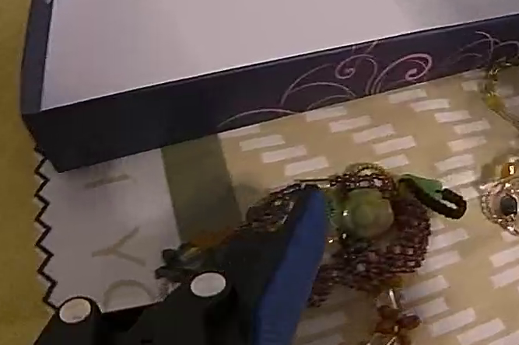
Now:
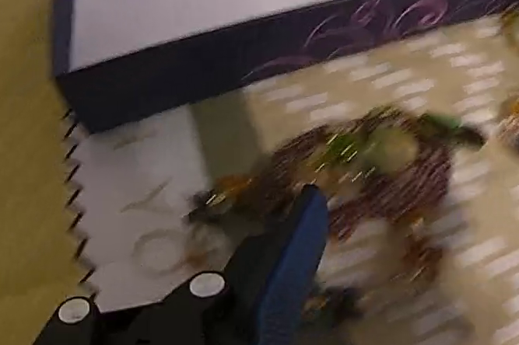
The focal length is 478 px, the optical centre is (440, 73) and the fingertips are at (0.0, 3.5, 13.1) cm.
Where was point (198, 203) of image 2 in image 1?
[169, 258]
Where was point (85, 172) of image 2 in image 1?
[54, 212]
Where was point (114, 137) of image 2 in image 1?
[87, 175]
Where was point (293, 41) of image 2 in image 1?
[274, 91]
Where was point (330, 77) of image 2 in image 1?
[310, 127]
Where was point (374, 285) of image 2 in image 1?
out of view
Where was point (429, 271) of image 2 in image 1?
[402, 340]
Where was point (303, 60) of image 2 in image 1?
[282, 110]
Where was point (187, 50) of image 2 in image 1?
[163, 95]
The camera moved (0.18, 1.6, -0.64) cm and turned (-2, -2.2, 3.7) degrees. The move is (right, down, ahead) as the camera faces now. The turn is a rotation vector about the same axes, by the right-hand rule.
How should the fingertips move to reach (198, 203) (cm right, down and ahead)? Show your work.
Match in image 1: (169, 258)
Lens distortion: too large to triangulate
Depth by eye ≈ 13.2 cm
Right of the camera ≈ -7.6 cm
Down from the camera ≈ 4.1 cm
Offset = (right, down, depth) − fingertips = (-7.6, 4.1, 13.2) − (0.0, 3.5, 13.1) = (-7.6, 0.6, 0.1) cm
Between the fingers? no
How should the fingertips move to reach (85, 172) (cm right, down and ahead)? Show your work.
Match in image 1: (54, 212)
Lens distortion: too large to triangulate
Depth by eye ≈ 13.1 cm
Right of the camera ≈ -12.5 cm
Down from the camera ≈ 3.5 cm
Offset = (right, down, depth) − fingertips = (-12.5, 3.5, 13.1) − (0.0, 3.5, 13.1) = (-12.5, 0.0, 0.0) cm
Between the fingers? no
